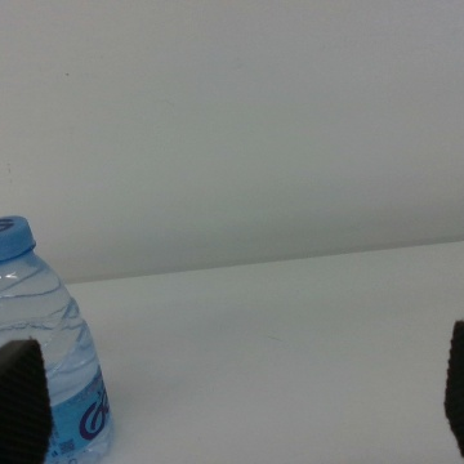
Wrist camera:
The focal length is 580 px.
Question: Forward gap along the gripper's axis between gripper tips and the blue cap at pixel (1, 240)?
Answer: About 20.2cm.

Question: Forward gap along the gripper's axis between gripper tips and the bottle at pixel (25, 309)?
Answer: About 18.8cm.

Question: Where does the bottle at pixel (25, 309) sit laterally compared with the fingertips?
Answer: From here, 11.8cm left.

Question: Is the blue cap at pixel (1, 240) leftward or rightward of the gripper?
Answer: Going by the photo, left.

